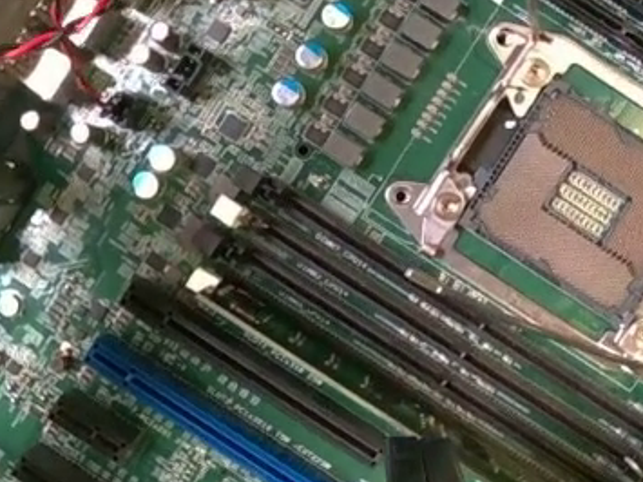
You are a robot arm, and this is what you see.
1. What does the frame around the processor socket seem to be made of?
Shiny metal
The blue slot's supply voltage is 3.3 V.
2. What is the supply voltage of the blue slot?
3.3 V
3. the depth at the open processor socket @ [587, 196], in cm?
20.9
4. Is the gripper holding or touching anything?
No object can be seen held in the gripper; there is just a dark shape at the bottom edge, over the board.
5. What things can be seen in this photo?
A green circuit board with a processor socket, long black slots, a blue slot, round capacitors, small chips and some red wires.
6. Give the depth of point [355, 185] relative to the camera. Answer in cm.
21.4
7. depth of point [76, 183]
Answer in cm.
22.2
